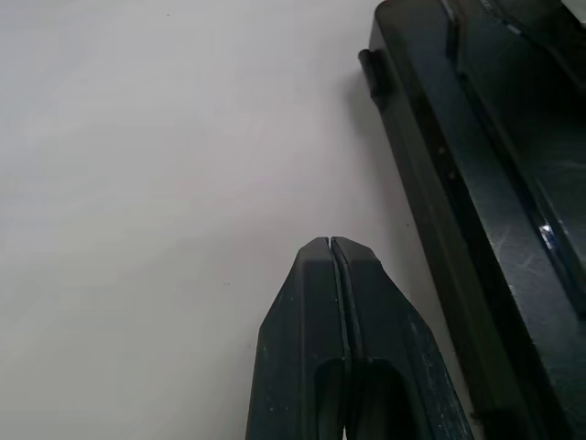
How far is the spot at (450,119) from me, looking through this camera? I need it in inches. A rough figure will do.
4 in
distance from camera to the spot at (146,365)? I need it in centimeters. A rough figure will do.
10 cm
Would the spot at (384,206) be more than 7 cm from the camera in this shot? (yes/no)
yes
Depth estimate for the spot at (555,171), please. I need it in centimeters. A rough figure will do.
10 cm
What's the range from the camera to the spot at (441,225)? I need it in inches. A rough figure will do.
4 in
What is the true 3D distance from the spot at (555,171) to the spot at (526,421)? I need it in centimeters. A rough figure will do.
6 cm
